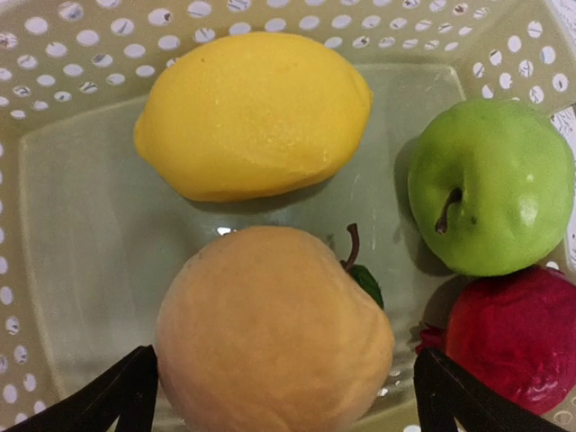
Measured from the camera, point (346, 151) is 3.9 inches away.
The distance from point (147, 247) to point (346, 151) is 3.8 inches.
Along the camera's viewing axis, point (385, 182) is 5.7 inches out.
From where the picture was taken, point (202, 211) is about 5.3 inches away.
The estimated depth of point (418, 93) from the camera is 6.1 inches.
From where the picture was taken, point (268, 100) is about 3.3 inches away.
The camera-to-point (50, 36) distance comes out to 3.1 inches.
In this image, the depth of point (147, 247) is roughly 5.1 inches.
